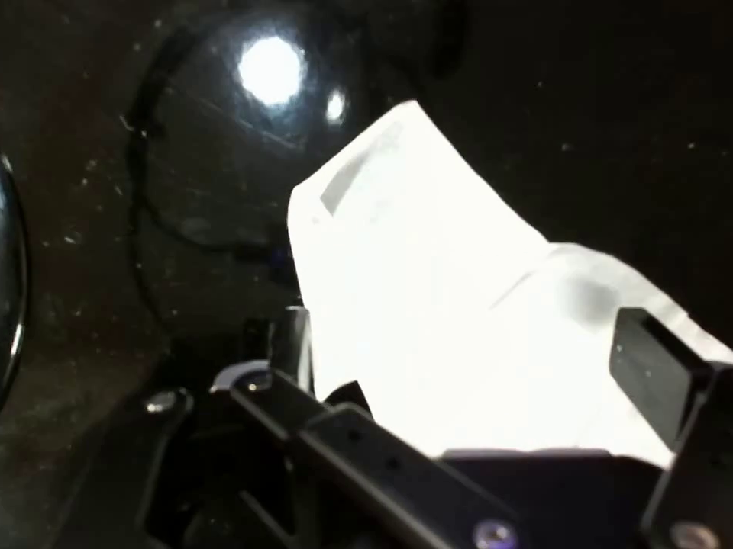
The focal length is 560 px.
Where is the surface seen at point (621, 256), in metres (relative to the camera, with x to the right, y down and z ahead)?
(0.082, -0.006, 0.180)

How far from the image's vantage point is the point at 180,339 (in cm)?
17.4

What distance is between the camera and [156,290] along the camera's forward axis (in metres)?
0.173

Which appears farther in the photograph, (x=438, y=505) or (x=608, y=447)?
(x=608, y=447)

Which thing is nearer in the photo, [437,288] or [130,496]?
[130,496]

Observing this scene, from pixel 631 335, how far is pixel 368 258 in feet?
0.254

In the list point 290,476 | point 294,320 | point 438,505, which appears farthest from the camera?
point 294,320

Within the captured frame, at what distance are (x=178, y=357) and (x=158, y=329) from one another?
1.1 cm

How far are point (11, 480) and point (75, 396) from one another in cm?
3.3

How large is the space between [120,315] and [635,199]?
0.166 m

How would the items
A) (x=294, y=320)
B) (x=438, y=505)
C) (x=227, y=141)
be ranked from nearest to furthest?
(x=438, y=505) < (x=294, y=320) < (x=227, y=141)

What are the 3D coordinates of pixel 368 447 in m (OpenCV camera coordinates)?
(0.000, 0.027, 0.088)

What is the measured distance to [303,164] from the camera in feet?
0.571

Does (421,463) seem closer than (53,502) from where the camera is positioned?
Yes

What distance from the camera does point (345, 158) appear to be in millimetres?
174

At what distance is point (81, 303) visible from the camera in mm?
172

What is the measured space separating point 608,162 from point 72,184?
6.59 inches

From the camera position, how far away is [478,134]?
177mm

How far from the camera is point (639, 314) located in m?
0.151

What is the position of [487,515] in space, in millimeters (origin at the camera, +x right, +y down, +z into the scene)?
(15, 30, 71)

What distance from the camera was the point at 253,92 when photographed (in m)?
0.172

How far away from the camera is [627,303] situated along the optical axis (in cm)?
18.0

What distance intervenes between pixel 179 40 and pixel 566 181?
0.128 m
